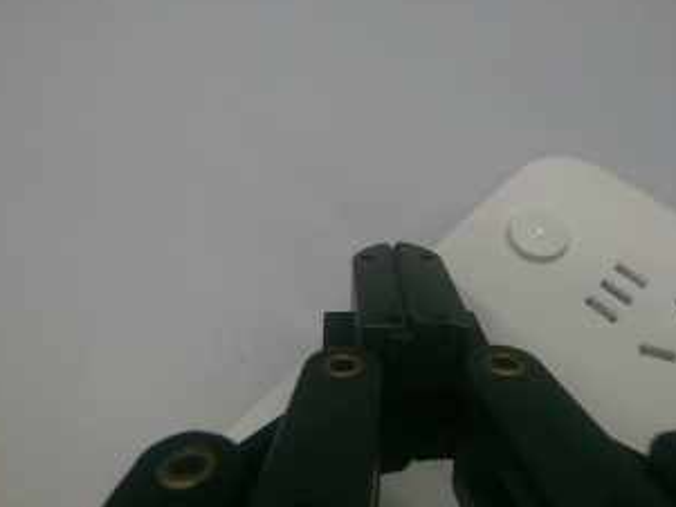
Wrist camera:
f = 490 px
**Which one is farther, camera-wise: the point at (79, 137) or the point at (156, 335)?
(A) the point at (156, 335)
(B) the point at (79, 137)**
(B) the point at (79, 137)

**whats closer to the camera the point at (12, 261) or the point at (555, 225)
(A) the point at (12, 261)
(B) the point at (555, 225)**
(B) the point at (555, 225)

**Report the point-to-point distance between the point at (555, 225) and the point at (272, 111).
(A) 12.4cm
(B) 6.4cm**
(A) 12.4cm

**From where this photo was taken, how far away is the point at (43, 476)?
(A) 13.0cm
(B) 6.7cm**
(A) 13.0cm

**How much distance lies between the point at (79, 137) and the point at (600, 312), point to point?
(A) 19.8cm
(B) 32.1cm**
(A) 19.8cm

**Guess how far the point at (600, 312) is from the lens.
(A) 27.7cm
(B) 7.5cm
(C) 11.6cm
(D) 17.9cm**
(C) 11.6cm

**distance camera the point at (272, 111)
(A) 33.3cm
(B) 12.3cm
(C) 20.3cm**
(C) 20.3cm

